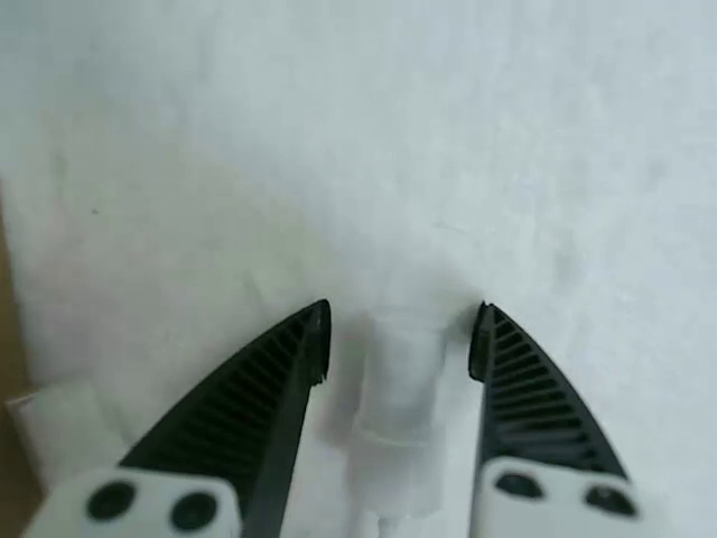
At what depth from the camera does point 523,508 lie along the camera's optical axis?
7.3 cm

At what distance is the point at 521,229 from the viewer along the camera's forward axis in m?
0.15

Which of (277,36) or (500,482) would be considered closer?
(500,482)

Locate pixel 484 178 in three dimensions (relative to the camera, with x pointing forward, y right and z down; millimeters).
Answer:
(146, 34, -26)

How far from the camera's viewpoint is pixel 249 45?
0.14m

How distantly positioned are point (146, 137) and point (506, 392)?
0.376ft

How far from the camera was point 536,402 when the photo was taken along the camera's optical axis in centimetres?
9.8

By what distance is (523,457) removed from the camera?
0.277ft

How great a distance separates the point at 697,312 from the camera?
5.93 inches

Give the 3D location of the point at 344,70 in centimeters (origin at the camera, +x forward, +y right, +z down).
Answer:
(14.4, -0.7, -5.7)

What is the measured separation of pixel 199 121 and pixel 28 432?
0.328 ft

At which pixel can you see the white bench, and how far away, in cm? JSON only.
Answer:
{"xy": [336, 133], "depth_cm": 14.5}

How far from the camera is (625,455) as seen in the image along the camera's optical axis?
153 mm

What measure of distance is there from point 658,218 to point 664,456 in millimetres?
72

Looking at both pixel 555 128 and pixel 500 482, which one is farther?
pixel 555 128

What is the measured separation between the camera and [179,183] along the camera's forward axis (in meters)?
0.14

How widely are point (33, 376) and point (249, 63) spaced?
0.11 meters
